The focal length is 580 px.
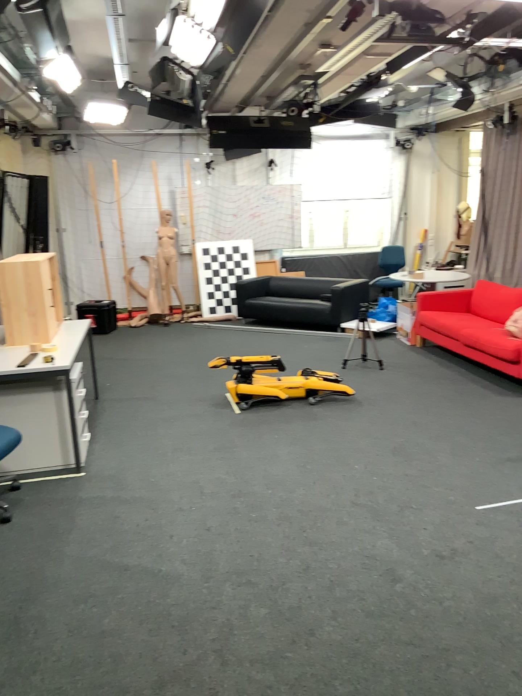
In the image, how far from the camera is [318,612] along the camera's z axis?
237cm

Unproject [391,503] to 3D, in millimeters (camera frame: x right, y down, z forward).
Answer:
(733, 906, 3225)

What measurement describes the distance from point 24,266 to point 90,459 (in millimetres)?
1439

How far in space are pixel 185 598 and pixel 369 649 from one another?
31.5 inches

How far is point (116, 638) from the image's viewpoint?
2.26 meters

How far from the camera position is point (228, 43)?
4.09 meters

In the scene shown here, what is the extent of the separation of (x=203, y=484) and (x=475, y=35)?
10.8ft

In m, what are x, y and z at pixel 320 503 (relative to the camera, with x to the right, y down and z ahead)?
(0.34, 0.91, 3.26)

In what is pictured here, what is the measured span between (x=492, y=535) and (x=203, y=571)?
4.72 feet

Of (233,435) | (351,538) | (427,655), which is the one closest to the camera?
(427,655)

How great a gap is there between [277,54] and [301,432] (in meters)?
2.98

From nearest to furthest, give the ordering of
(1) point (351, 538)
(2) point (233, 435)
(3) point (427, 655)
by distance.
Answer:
(3) point (427, 655)
(1) point (351, 538)
(2) point (233, 435)

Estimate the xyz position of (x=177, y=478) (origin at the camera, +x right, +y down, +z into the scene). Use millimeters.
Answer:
(-517, 859, 3602)

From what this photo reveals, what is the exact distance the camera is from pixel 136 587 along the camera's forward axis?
2.56 m

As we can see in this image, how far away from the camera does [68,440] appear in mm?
3750

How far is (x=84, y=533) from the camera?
3.01 m

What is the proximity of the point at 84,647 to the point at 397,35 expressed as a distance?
4.03m

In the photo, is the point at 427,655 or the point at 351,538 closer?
the point at 427,655

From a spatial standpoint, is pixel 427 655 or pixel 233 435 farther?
pixel 233 435

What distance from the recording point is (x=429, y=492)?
333 centimetres

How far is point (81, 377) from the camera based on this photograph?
4691 mm

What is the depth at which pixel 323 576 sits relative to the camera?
2598mm
